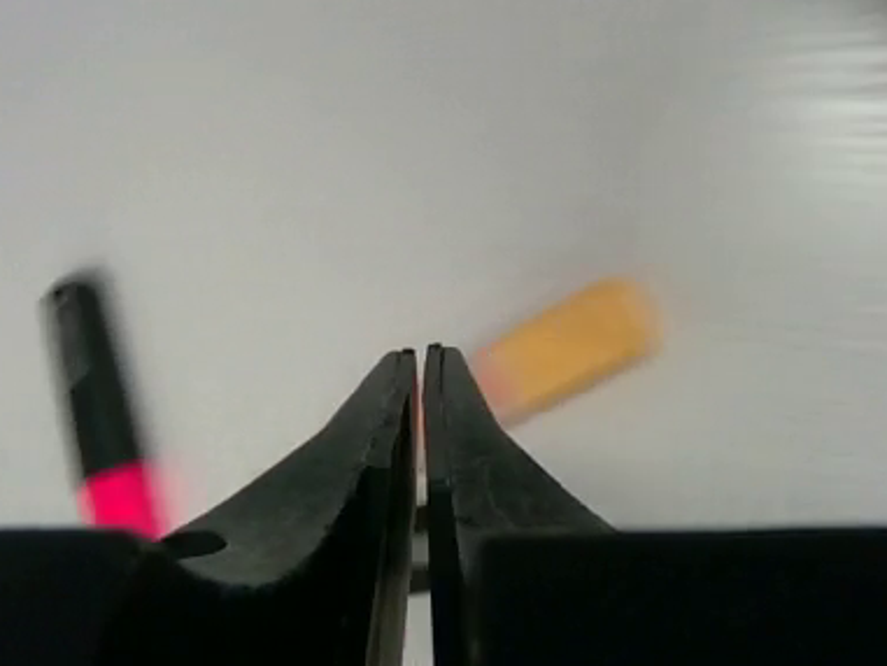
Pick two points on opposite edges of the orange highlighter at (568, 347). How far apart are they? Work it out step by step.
Physical span: about 2.5 cm
Opposite edges: (546, 305), (589, 388)
Apparent span = sqrt((589 - 546)^2 + (388 - 305)^2) = 93 px
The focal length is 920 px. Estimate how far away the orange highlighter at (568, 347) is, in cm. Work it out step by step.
Distance from the camera = focal length * physical span / apparent span = 920 * 2.5 / 93 = 24.7 cm
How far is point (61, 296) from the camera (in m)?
0.33
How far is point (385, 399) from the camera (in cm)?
11.8
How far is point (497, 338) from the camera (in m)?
0.27
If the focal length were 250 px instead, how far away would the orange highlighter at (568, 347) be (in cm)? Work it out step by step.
Distance from the camera = focal length * physical span / apparent span = 250 * 2.5 / 93 = 6.7 cm
